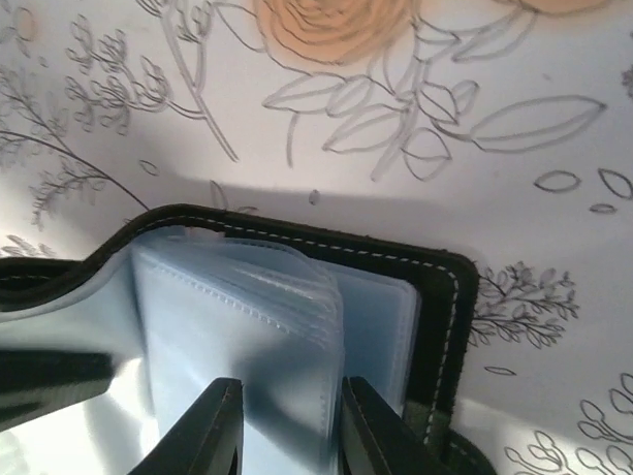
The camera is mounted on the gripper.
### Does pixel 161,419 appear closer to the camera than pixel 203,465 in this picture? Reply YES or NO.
NO

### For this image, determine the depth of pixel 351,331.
97 millimetres

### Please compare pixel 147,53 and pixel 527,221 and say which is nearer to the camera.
pixel 527,221

